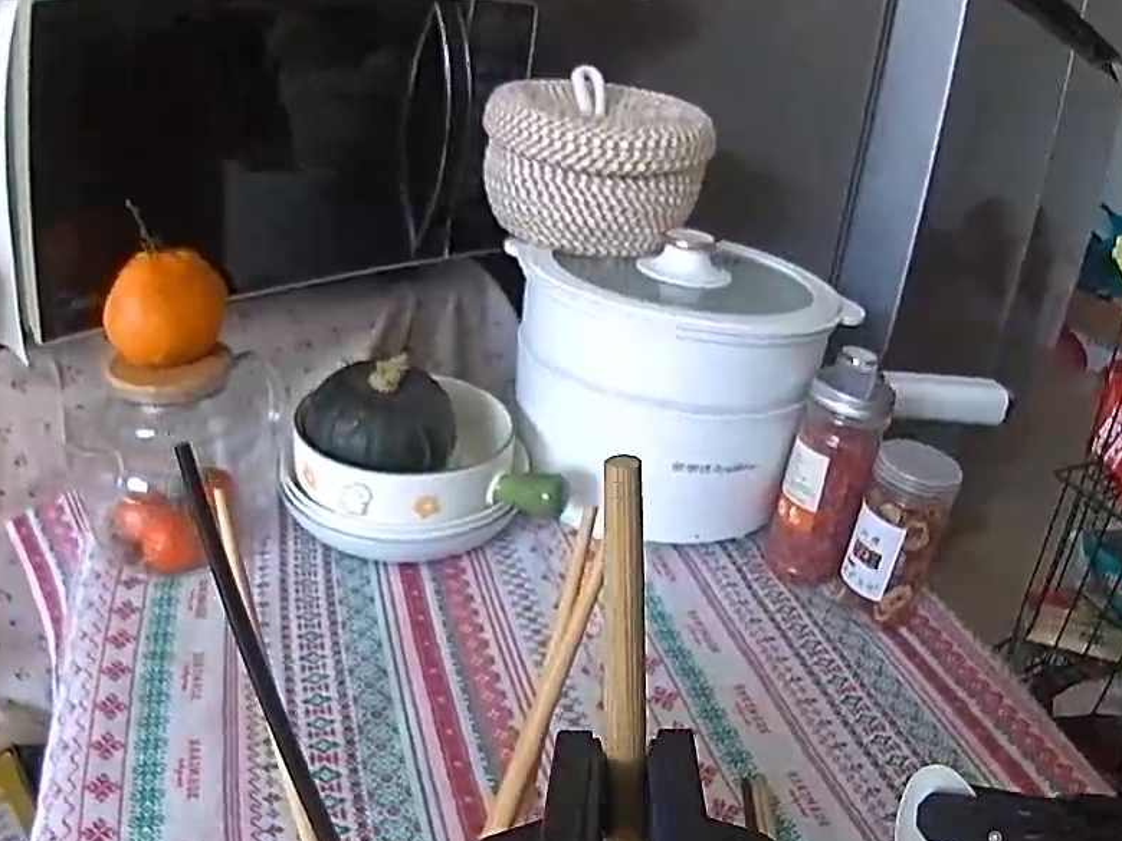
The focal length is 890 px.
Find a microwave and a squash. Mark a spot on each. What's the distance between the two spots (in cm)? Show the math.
Microwave: at (289, 122), depth ≈ 58.5 cm
Squash: at (377, 414), depth ≈ 53.7 cm
Gap in the image plane ≈ 25.7 cm
Depth gap = 58.5 − 53.7 = 4.8 cm
Distance = √(gap in the image plane² + depth gap²) = √(25.7² + 4.8²) = 26.1 cm
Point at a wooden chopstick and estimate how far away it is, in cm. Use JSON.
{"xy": [625, 479], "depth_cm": 14.8}
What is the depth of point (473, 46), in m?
0.659
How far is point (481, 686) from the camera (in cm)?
49.0
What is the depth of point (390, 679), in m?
0.479
